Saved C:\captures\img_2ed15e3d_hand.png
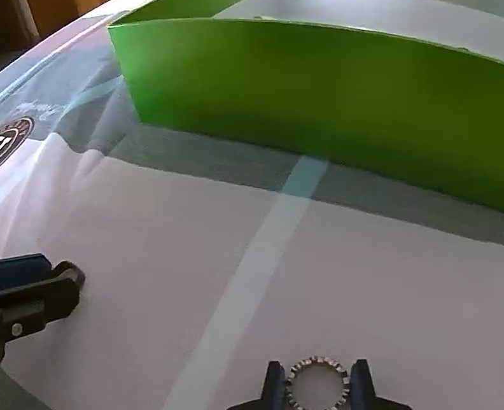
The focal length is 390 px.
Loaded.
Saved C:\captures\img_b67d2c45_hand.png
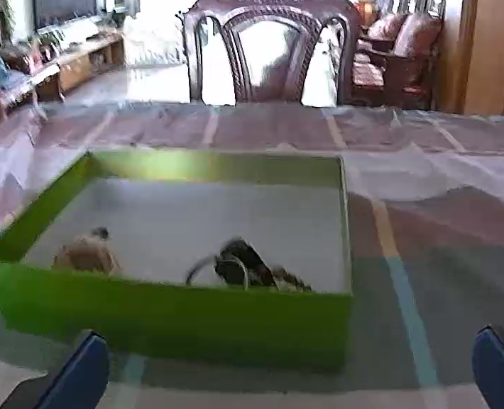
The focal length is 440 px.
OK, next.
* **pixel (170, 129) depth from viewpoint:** 71.1 cm
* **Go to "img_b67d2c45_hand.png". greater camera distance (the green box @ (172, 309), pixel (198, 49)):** pixel (198, 49)
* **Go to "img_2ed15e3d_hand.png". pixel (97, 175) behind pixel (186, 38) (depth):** 3.9 cm
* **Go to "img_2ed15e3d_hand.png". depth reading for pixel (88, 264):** 17.5 cm
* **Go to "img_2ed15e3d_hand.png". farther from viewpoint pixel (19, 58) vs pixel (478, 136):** pixel (19, 58)
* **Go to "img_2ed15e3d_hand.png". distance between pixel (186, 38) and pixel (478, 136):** 14.2 cm
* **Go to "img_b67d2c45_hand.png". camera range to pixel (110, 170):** 46.1 cm
